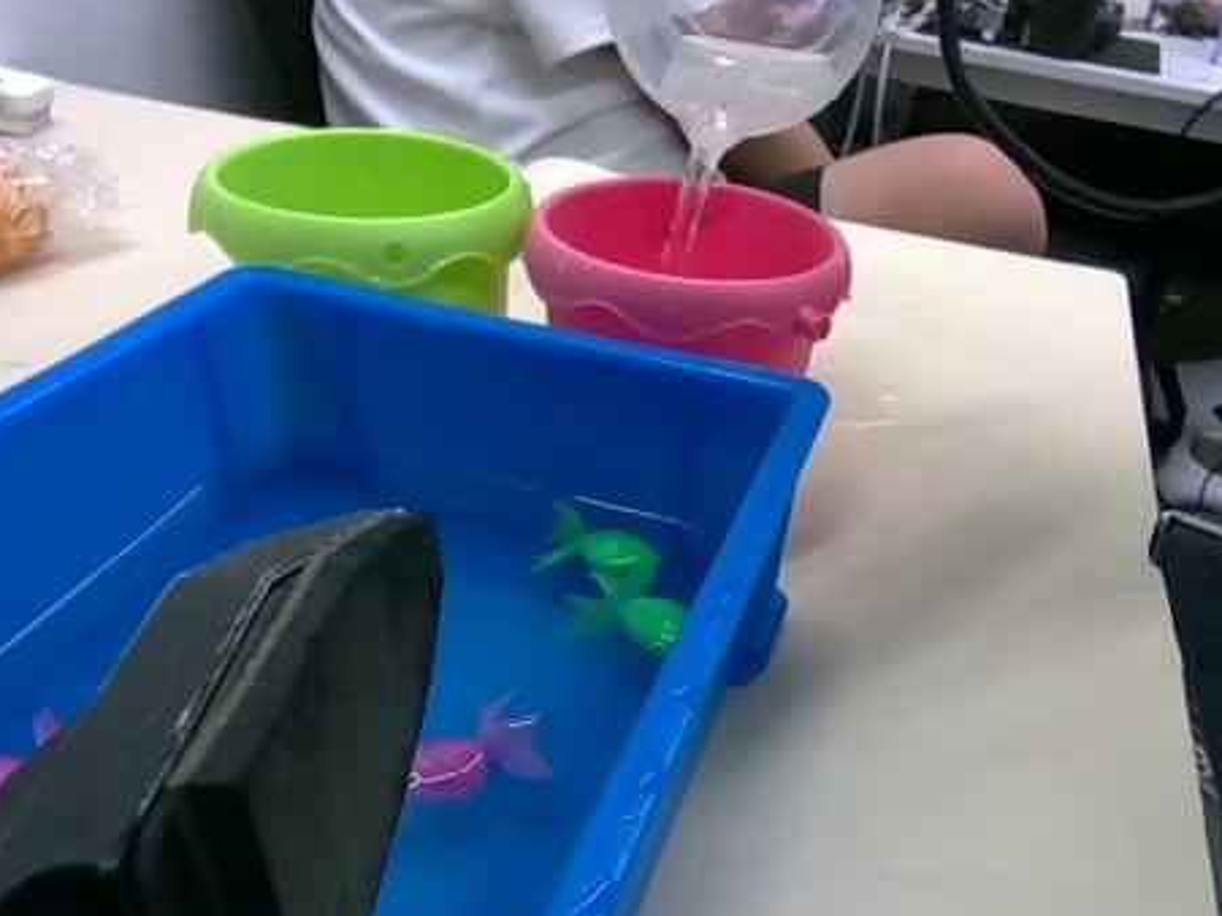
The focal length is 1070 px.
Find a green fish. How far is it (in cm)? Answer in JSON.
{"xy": [608, 551], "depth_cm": 32.1}
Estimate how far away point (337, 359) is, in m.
0.336
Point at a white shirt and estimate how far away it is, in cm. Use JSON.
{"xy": [483, 44], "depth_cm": 87.6}
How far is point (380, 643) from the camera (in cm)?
8.0
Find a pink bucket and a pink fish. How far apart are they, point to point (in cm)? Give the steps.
Pink bucket: at (700, 313), depth: about 33.5 cm
Pink fish: at (451, 768), depth: about 26.0 cm
Difference in the image plane: about 14.4 cm
Depth difference = 33.5 - 26.0 = 7.5 cm
Straight-line distance = sqrt(difference in the image plane^2 + depth difference^2) = sqrt(14.4^2 + 7.5^2) = 16.2 cm
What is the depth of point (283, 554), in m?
0.075
